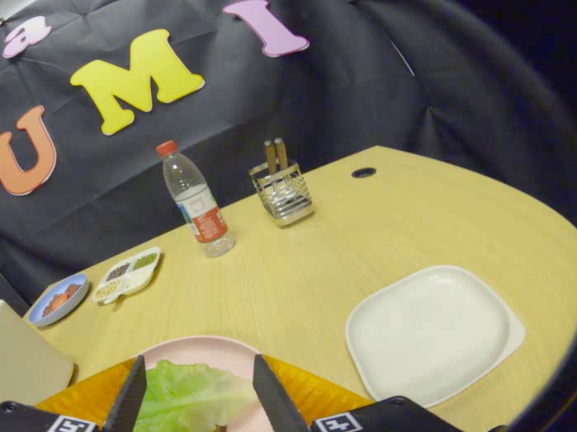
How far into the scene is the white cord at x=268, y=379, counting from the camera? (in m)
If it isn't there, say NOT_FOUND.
NOT_FOUND

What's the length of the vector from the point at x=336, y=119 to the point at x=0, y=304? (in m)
Measured in 3D, the distance from the point at x=336, y=119 to the point at x=0, y=304 is 0.948 m.

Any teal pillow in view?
nope

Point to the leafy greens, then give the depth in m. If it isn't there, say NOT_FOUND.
x=181, y=406, 0.139 m

